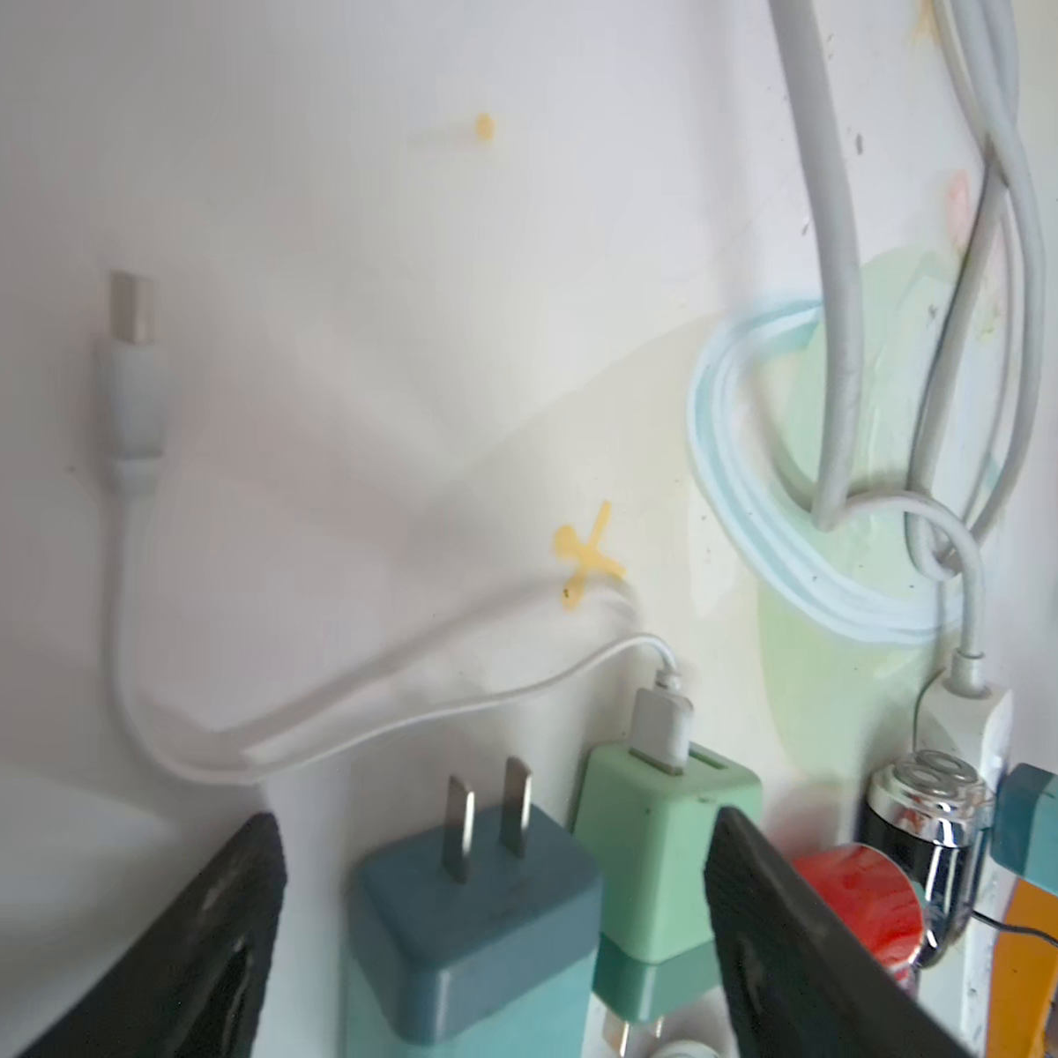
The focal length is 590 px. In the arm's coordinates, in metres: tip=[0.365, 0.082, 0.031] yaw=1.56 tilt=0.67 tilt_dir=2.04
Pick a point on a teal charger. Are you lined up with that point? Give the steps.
Teal charger: at (476, 901)
Where the gripper would land if lowered straight down: (456, 799)
Offset right in the picture ≈ -0.003 m
Offset up in the picture ≈ -0.010 m
Picture right, in the arm's axes = (cos(yaw), sin(yaw)) = (cos(1.56), sin(1.56)) = (0.011, 1.000)
Picture up, in the arm's axes = (-sin(yaw), cos(yaw)) = (-1.000, 0.011)
Move = offset right · picture right + offset up · picture up = -0.003 · (0.011, 1.000) + (-0.010) · (-1.000, 0.011) = (0.010, -0.003) m
Target = tip + move = (0.365, 0.082) + (0.010, -0.003) = (0.375, 0.079) m
Distance to move = √(0.010² + (-0.003)²) = 0.010 m
Lined up (within 0.02 m)? 0.010 < 0.02, so yes
